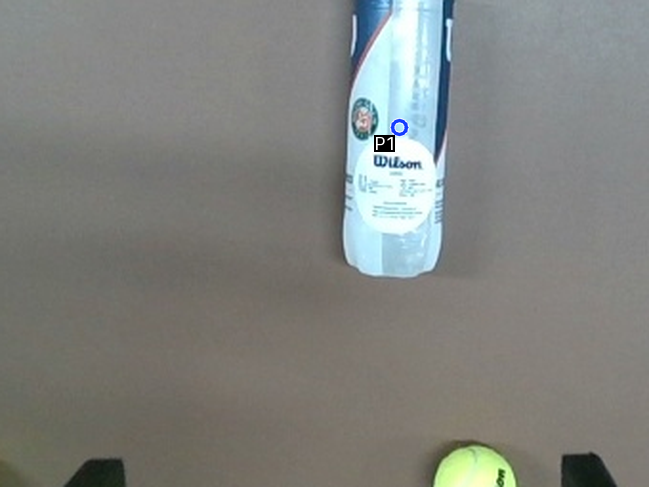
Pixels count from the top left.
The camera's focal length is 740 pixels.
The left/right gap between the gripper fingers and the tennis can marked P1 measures 1.9cm to the right.
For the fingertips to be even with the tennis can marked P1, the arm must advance 36.7cm.
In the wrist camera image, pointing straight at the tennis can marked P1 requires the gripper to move up.
